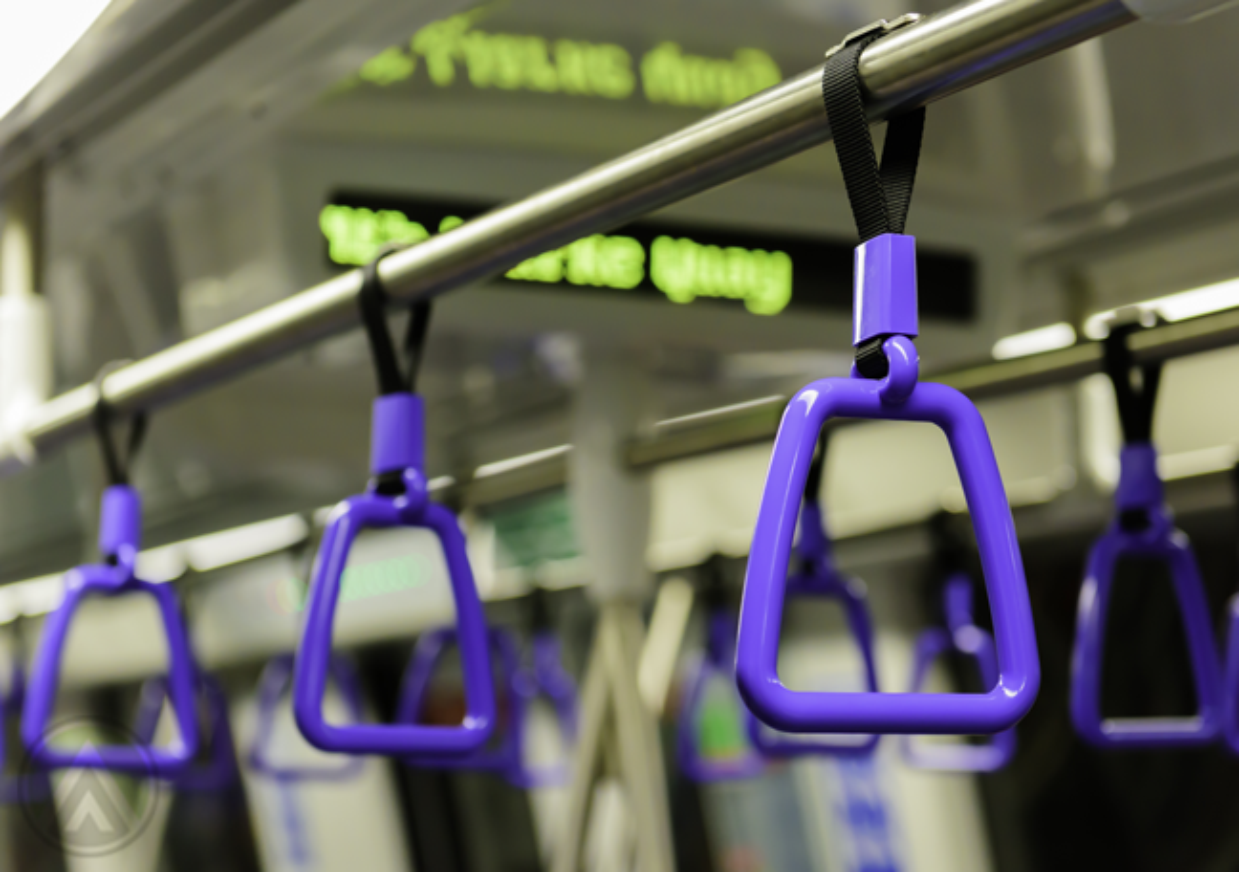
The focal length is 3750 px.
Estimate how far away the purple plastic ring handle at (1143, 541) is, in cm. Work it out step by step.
Endpoints: (1145, 443), (1143, 747)
Physical size: about 19.4 cm
Apparent size = sqrt((1145 - 1143)^2 + (747 - 443)^2) = 304 px
Distance from the camera = focal length * physical size / apparent size = 3750 * 19.4 / 304 = 239.3 cm
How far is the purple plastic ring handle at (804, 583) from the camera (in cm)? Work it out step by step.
Endpoints: (807, 500), (812, 755)
Physical size: about 19.3 cm
Apparent size = sqrt((812 - 807)^2 + (755 - 500)^2) = 255 px
Distance from the camera = focal length * physical size / apparent size = 3750 * 19.3 / 255 = 283.8 cm
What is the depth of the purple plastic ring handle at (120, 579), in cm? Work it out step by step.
Endpoints: (129, 485), (102, 768)
Physical size: about 18.5 cm
Apparent size = sqrt((129 - 102)^2 + (768 - 485)^2) = 284 px
Distance from the camera = focal length * physical size / apparent size = 3750 * 18.5 / 284 = 244.3 cm
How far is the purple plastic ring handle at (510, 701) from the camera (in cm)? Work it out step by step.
Endpoints: (397, 708), (576, 708)
Physical size: about 23.1 cm
Apparent size = 576 - 397 = 179 px
Distance from the camera = focal length * physical size / apparent size = 3750 * 23.1 / 179 = 483.9 cm
